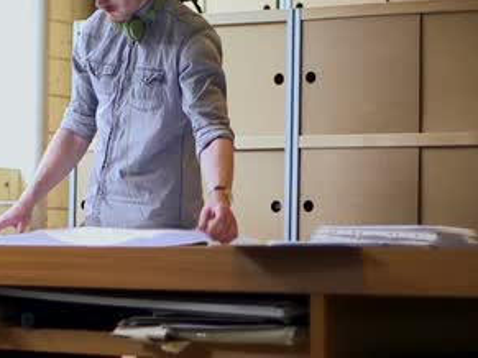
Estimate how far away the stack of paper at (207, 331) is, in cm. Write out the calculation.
Endpoints: (116, 326), (300, 333)
Real span ≈ 27.5 cm
Span in the image = √((300 - 116)² + (333 - 326)²) = 184 px
Focal length ≈ 1610 px
Distance = focal length × real span / span in the image = 1610 × 27.5 / 184 = 240.6 cm
